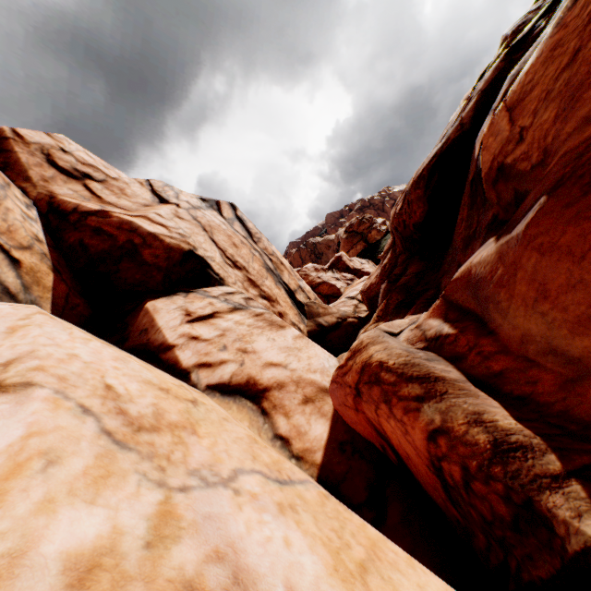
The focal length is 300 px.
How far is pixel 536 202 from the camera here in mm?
3906

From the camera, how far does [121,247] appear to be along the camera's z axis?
35.9 ft

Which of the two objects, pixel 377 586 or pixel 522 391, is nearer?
pixel 377 586

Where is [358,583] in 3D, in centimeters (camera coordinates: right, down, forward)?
(55, 249, 256)

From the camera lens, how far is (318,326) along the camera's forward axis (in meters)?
18.6

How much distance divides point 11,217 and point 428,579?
12.6 m

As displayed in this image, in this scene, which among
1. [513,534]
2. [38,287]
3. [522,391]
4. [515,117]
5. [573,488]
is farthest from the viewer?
[38,287]

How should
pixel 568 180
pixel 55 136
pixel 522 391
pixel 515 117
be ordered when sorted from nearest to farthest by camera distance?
pixel 568 180
pixel 522 391
pixel 515 117
pixel 55 136

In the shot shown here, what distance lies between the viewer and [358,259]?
138 ft

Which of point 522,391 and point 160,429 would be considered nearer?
point 160,429

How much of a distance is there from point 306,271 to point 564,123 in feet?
105

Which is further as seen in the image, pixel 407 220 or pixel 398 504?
pixel 407 220

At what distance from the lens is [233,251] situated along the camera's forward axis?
1633 cm

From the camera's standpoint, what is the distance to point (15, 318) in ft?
14.2

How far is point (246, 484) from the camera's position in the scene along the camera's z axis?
11.0 feet

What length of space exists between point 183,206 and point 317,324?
33.6ft

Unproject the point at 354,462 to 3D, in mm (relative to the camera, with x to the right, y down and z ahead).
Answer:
(1158, 3292, 5836)

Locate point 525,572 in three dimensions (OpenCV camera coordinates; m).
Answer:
(2.32, 2.79, 2.98)

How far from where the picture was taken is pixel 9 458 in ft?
7.70

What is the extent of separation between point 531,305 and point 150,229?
12.0m

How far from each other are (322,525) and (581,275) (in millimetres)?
3844

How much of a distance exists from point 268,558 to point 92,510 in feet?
4.74

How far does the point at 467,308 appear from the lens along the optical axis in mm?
5238
